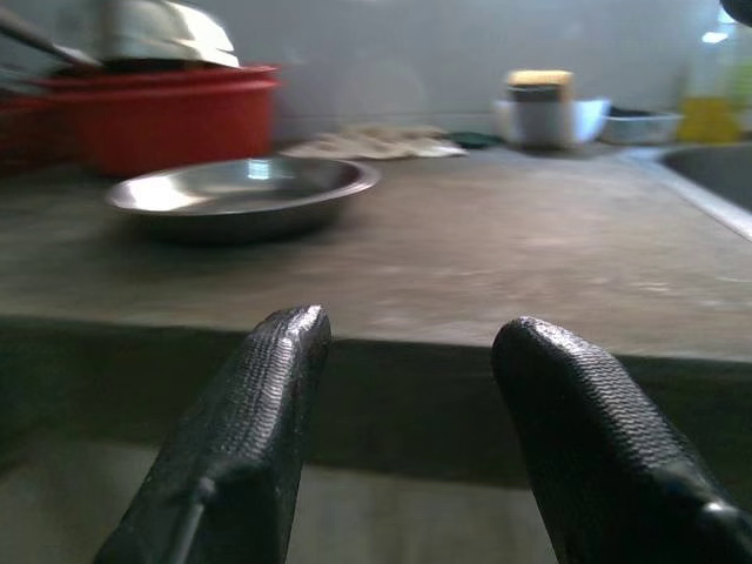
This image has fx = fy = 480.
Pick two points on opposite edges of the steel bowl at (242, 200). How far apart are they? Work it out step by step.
True span ≈ 16.0 cm
Opposite edges: (125, 215), (373, 184)
Span in the image = √((373 − 125)² + (215 − 184)²) = 250 px
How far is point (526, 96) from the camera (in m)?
0.560
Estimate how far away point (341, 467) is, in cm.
22.8
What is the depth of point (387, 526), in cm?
28.1
